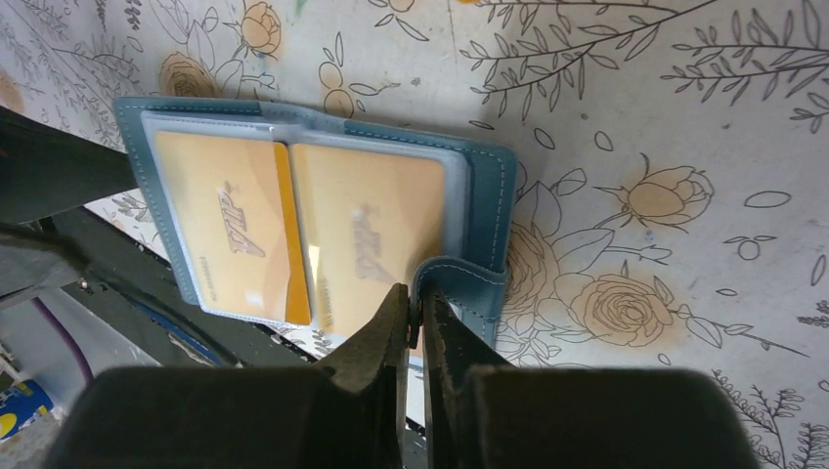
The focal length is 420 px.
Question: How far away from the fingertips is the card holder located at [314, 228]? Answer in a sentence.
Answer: The straight-line distance between the gripper tips and the card holder located at [314, 228] is 0.044 m.

